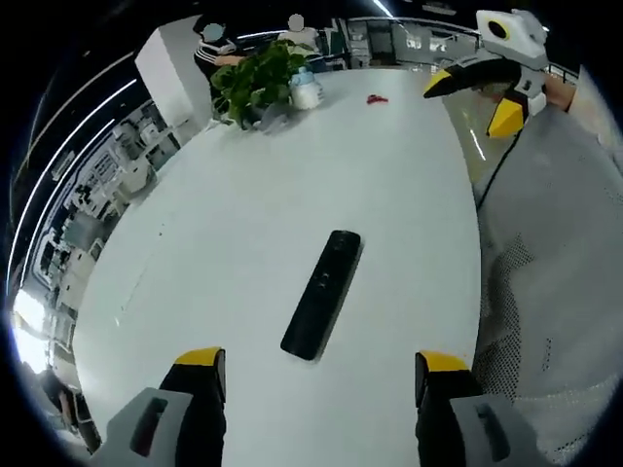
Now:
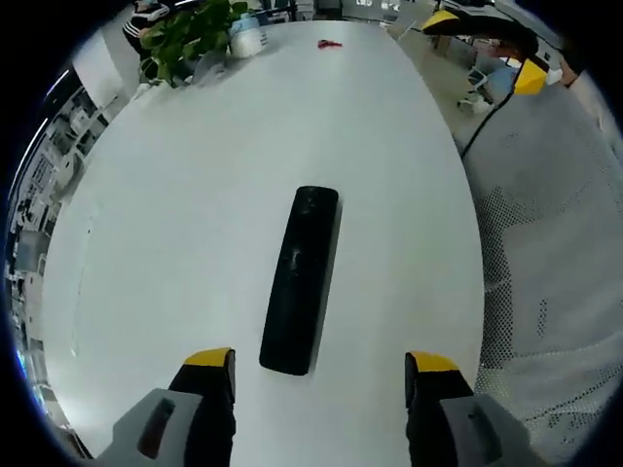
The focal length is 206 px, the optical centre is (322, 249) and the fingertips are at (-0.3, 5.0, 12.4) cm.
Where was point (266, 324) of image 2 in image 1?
[292, 320]
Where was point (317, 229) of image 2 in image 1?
[342, 261]
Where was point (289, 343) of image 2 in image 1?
[305, 335]
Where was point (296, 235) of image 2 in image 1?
[326, 263]
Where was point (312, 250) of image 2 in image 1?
[335, 275]
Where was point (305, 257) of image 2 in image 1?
[329, 278]
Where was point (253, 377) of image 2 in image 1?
[273, 358]
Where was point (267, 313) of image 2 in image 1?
[294, 313]
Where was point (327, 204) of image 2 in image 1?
[352, 244]
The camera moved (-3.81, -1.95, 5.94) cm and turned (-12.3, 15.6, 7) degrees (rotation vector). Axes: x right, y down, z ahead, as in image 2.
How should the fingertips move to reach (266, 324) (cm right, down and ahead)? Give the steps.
Same point in image 1: (292, 320)
Lens distortion: small
Corrected for the turn = (292, 320) rotated by (12.3, -15.6, -7) degrees = (241, 283)
Shift in y = 283 − 324 = -41 px
Pixels from centre = 283 − 249 = 34 px
Depth = (focal length × move down − pixels from centre × move ahead) ÷ shift = (206 × (-1.95) − 34 × 5.94) ÷ (-41) = (-401.7 − 201.96) ÷ (-41) = -603.66 ÷ (-41) = 14.7 cm
Right of the camera ≈ -4.3 cm
Down from the camera ≈ 5.8 cm
Offset = (right, down, depth) − fingertips = (-4.3, 5.8, 14.7) − (-0.3, 5.0, 12.4) = (-4.0, 0.8, 2.3) cm
If I closed now, would that point be between the fingertips? no
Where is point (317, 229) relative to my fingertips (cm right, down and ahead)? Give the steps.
Same point in image 1: (342, 261)
Lens distortion: small
Corrected for the turn = (342, 261) rotated by (12.3, -15.6, -7) degrees = (284, 217)
Shift in x = 284 − 317 = -33 px
Pixels from centre = 284 − 322 = -38 px
Depth = (focal length × move right − pixels from centre × move ahead) ÷ shift = (206 × (-3.81) − (-38) × 5.94) ÷ (-33) = (-784.86 − (-225.72)) ÷ (-33) = -559.14 ÷ (-33) = 16.9 cm
Right of the camera = (x − centre x) × depth ÷ focal length = (317 − 322) × 16.9 ÷ 206 = -0.4 cm
Down from the camera = (y − centre y) × depth ÷ focal length = (229 − 249) × 16.9 ÷ 206 = -1.6 cm
Offset = (right, down, depth) − fingertips = (-0.4, -1.6, 16.9) − (-0.3, 5.0, 12.4) = (-0.1, -6.6, 4.5) cm
If I closed now, would that point be between the fingertips? no
